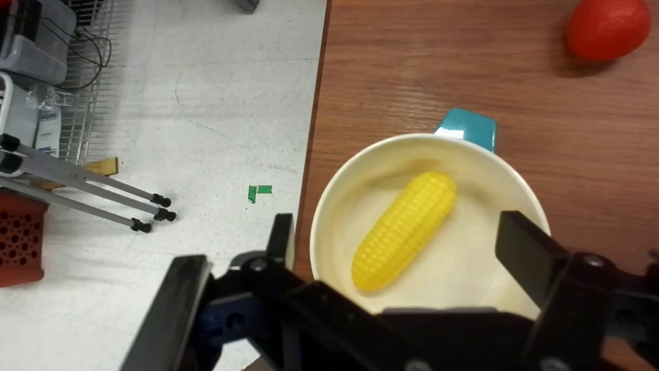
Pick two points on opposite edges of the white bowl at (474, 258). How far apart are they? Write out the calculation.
Real span: about 12.1 cm
Edge pixels: (313, 220), (550, 228)
Span in pixels = sqrt((550 - 313)^2 + (228 - 220)^2) = 237 px
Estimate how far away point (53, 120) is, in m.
1.08
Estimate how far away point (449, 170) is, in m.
0.23
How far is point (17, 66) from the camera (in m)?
0.97
